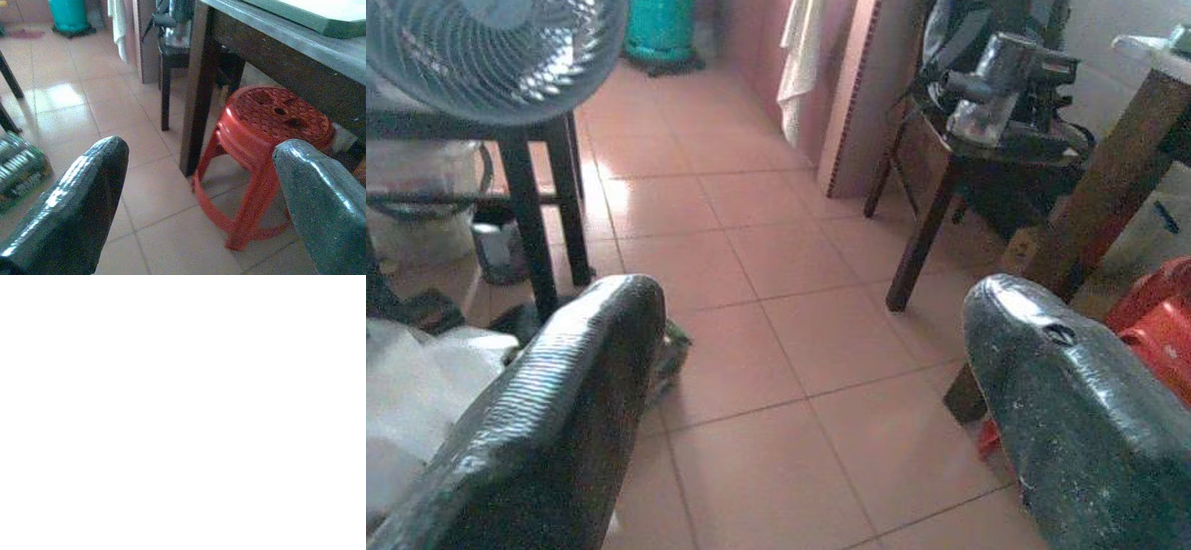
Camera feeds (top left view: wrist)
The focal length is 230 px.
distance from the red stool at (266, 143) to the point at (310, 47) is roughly 23.9 centimeters
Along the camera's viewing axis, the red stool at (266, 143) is 51.4 centimeters out.
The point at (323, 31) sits 33.6 centimeters from the camera.
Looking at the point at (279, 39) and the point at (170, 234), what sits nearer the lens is the point at (279, 39).
